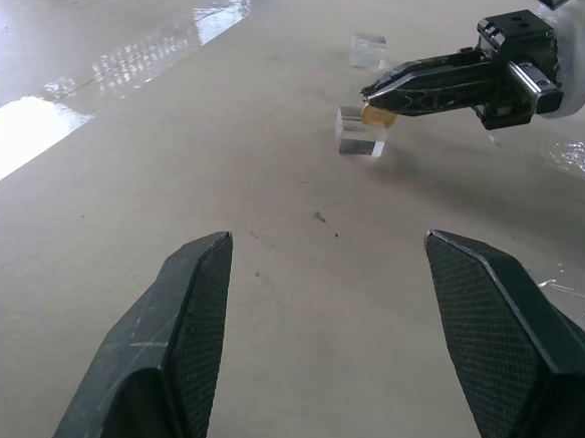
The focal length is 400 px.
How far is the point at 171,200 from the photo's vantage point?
0.652 feet

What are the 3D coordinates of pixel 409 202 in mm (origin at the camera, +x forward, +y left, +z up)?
(227, -67, 9)

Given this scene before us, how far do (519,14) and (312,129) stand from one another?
0.133 meters

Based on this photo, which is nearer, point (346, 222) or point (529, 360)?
point (529, 360)

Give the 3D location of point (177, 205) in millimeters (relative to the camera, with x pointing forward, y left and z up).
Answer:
(196, 58, 6)

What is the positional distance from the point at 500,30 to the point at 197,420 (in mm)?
235

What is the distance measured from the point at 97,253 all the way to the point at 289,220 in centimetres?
9.1

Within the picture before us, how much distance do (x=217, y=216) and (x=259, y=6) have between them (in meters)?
0.298

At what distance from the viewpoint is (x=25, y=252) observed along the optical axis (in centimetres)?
16.5

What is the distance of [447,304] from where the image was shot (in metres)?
0.093

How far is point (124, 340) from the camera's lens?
0.062 metres

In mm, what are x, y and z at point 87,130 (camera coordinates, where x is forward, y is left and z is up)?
(229, 120, 52)

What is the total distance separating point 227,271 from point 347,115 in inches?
7.23

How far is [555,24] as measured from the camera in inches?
8.14

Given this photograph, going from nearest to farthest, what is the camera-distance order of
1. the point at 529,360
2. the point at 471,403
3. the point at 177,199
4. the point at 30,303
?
the point at 529,360
the point at 471,403
the point at 30,303
the point at 177,199

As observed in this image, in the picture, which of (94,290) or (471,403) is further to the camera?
(94,290)

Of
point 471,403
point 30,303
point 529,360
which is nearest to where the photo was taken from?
point 529,360

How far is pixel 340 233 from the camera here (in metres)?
0.203

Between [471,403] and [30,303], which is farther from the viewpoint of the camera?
[30,303]

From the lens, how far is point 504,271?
72mm

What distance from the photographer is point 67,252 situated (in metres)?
0.167

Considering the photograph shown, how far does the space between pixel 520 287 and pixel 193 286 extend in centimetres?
5.8

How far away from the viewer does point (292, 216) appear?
207 millimetres
